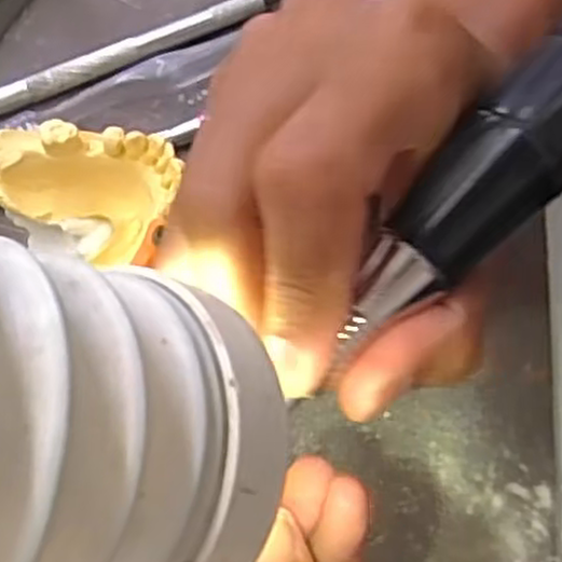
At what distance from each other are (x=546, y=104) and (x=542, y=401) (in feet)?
0.351

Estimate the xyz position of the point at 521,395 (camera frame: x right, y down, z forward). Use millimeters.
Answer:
(73, 35, 234)

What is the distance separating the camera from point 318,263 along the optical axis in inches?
5.63

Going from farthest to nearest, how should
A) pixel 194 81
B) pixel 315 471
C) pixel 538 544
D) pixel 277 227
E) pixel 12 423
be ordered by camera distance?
pixel 194 81
pixel 538 544
pixel 315 471
pixel 277 227
pixel 12 423

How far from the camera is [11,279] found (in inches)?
4.06

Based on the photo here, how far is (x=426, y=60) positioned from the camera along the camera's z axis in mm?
153

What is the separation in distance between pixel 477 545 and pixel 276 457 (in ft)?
0.390

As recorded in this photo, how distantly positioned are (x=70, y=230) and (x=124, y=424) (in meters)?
0.139

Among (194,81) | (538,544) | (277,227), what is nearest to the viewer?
(277,227)

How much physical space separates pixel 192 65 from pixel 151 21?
24 mm

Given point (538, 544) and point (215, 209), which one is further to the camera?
point (538, 544)

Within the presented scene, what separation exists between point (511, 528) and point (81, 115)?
0.619 ft

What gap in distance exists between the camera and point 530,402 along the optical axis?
23.3 centimetres

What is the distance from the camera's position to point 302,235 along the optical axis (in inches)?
5.57

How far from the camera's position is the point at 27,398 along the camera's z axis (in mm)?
93

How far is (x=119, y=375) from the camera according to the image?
0.104 meters

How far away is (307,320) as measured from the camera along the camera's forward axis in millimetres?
147

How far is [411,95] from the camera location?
152 mm

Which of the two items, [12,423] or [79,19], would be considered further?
[79,19]

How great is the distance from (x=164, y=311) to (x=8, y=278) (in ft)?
0.086

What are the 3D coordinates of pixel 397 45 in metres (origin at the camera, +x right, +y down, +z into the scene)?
(0.022, -0.045, 0.153)

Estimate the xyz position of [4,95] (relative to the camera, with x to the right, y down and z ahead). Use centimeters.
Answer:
(-9.1, -6.1, 26.2)

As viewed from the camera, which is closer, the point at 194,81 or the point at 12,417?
the point at 12,417
